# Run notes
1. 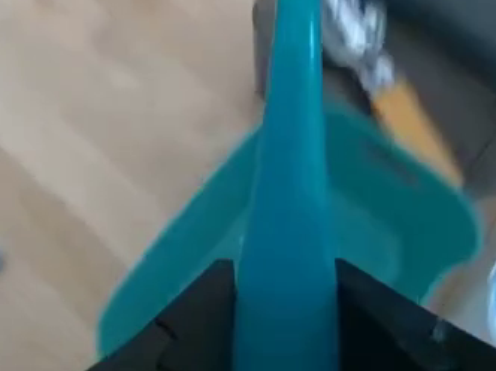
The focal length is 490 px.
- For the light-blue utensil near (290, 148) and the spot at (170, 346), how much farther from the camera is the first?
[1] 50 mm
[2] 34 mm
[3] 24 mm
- [3]
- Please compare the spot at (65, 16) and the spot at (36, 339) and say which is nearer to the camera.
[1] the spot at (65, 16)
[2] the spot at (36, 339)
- [2]
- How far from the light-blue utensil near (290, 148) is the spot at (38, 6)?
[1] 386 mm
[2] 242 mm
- [1]
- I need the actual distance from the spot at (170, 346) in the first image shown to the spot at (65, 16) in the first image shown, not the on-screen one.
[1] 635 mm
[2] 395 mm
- [2]
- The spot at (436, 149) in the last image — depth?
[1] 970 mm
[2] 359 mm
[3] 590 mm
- [2]
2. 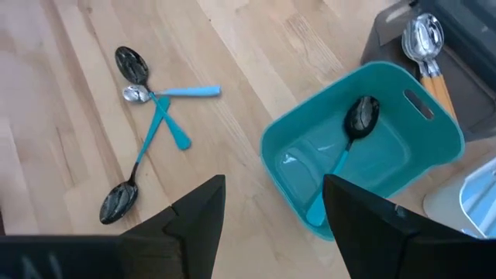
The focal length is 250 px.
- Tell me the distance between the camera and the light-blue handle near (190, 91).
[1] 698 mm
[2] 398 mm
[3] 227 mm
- [2]
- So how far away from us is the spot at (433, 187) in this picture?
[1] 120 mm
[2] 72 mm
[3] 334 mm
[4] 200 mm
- [3]
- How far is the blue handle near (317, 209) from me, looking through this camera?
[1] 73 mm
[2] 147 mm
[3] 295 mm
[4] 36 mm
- [3]
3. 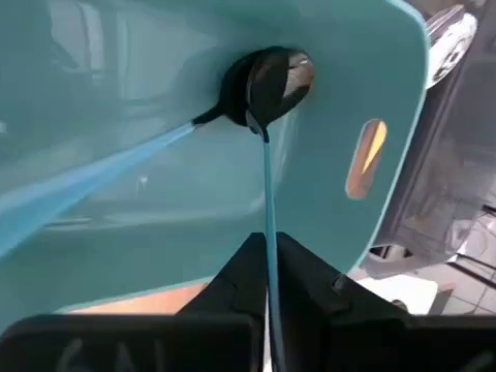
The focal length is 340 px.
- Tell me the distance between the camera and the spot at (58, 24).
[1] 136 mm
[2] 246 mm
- [1]
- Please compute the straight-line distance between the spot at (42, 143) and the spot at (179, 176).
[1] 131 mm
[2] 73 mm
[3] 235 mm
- [2]
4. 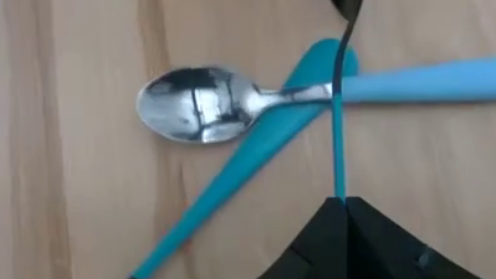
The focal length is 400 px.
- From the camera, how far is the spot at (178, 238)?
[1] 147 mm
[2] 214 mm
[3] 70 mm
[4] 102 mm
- [1]
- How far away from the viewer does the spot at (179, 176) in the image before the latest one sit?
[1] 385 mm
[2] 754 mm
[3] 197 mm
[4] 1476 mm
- [3]
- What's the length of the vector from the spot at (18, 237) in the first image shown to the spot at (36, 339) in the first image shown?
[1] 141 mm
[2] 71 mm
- [2]
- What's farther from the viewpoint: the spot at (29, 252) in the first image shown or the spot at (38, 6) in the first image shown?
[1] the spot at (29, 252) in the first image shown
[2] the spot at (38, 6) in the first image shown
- [2]
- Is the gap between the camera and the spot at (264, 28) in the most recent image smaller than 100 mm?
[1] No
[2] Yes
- [1]
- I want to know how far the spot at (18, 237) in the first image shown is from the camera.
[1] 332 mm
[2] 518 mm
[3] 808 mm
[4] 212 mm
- [1]
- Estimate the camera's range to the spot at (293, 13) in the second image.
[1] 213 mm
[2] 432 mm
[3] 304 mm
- [2]
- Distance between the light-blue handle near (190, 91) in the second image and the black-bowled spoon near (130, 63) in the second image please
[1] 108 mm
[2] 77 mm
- [1]
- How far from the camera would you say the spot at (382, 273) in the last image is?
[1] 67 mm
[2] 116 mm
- [1]
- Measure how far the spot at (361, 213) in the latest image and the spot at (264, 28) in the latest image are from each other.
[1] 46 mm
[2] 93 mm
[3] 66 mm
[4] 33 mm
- [2]
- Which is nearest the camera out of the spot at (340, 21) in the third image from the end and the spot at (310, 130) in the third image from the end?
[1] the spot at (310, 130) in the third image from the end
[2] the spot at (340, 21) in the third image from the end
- [1]
